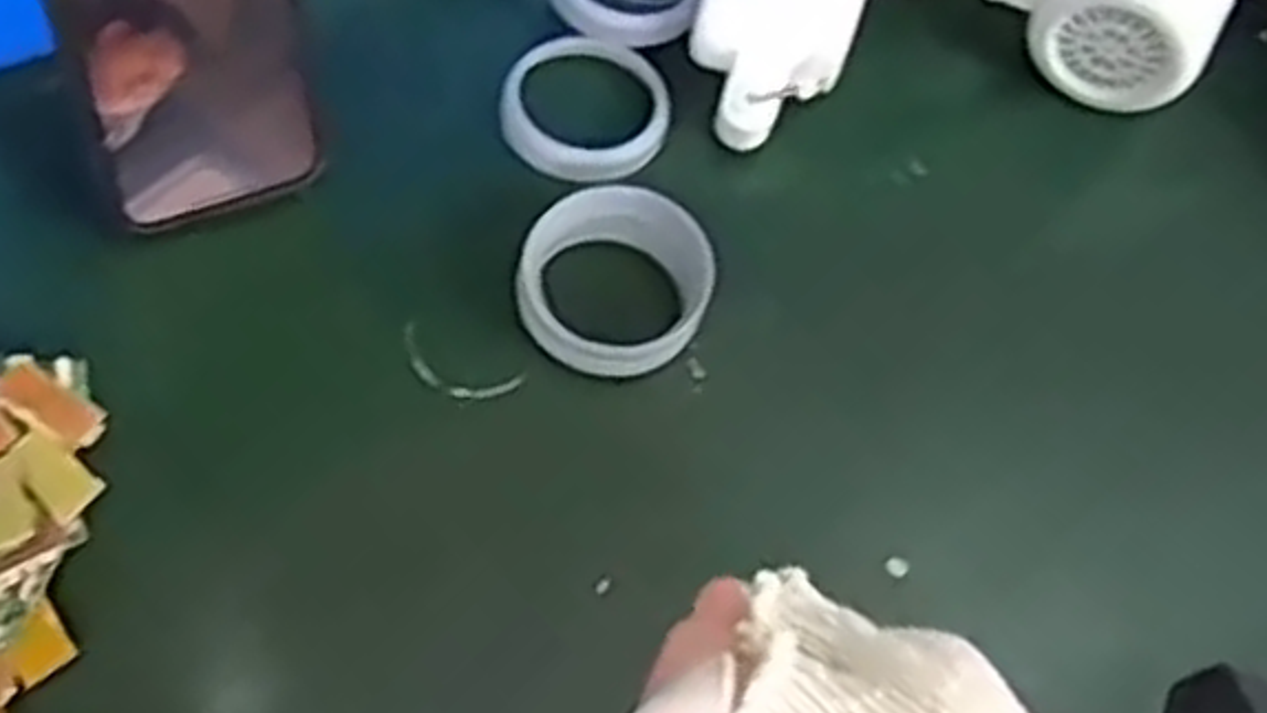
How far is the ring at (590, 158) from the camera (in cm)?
50.2
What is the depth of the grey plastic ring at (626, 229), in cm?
45.6
